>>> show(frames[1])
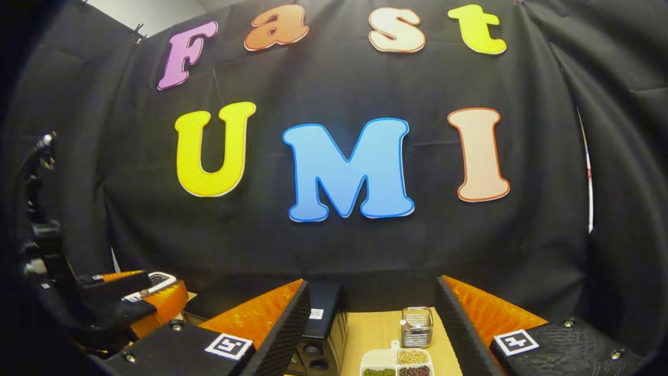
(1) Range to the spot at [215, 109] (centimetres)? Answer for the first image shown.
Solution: 69.8
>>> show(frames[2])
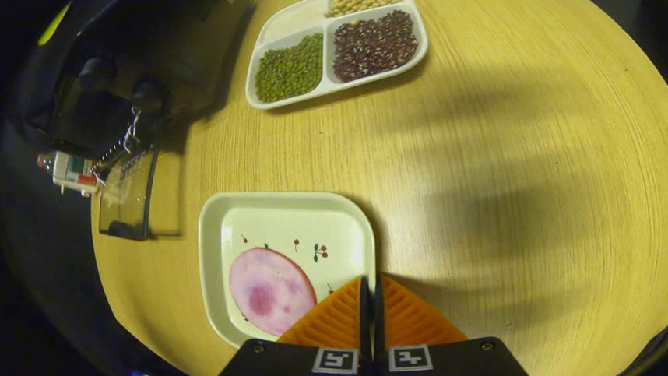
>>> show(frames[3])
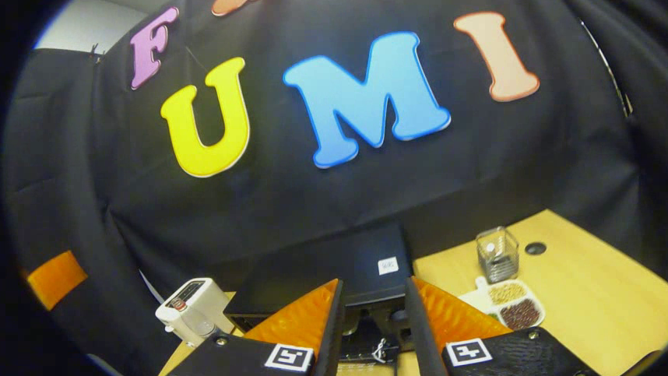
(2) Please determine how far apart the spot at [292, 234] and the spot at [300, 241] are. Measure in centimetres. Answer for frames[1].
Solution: 3.3
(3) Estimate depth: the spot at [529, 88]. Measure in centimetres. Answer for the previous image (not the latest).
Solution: 11.4
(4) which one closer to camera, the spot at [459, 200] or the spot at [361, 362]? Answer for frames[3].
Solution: spot at [361, 362]
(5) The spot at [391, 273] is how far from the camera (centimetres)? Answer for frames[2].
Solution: 13.8
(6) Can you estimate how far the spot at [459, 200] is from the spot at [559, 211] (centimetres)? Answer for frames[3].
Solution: 37.3
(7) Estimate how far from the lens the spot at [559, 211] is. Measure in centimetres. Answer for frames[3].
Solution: 52.9
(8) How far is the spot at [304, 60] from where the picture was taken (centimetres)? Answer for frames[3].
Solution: 53.7
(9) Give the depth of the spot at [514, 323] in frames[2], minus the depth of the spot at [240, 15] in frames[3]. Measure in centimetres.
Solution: -42.2
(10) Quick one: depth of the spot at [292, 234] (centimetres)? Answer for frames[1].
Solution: 69.3
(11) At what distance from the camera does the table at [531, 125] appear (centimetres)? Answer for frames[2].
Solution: 11.3
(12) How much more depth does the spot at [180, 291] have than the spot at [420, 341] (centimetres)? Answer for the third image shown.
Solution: 50.3
